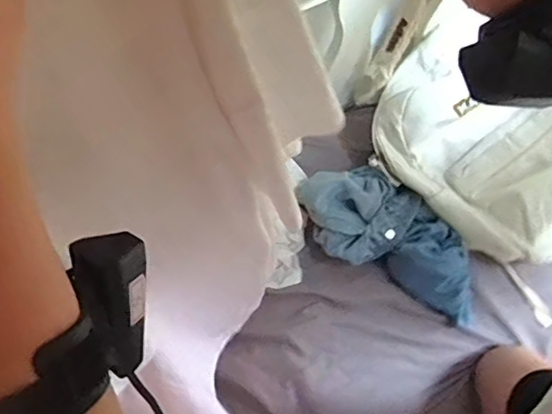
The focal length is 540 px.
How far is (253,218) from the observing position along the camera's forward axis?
44.8 centimetres

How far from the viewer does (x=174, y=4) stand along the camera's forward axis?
0.271m

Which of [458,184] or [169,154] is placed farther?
[458,184]

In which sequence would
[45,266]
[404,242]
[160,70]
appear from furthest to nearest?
[404,242] → [160,70] → [45,266]

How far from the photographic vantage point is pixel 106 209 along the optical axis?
1.096 ft

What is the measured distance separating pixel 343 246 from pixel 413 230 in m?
0.121

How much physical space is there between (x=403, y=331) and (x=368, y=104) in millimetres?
411

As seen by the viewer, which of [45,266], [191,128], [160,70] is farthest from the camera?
[191,128]

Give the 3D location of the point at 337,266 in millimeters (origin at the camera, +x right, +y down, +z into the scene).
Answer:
(105, 101, 910)

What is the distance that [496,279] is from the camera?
2.997 ft

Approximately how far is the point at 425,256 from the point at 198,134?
59.0 centimetres

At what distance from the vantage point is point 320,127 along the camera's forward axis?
40.1cm

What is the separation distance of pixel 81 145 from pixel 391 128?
0.683m

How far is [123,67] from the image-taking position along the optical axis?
28.8cm

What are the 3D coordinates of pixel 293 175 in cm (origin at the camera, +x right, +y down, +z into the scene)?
(3.1, -5.7, 96.7)

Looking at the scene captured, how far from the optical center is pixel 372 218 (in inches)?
34.57

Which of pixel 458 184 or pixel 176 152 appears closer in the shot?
pixel 176 152

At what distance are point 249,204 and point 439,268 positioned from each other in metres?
0.518

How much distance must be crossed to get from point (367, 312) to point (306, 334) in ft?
0.357

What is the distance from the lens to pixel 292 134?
389mm

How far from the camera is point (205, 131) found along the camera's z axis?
1.157 feet

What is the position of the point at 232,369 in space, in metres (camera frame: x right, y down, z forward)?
(-0.069, 0.260, 0.858)

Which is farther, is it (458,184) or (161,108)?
(458,184)
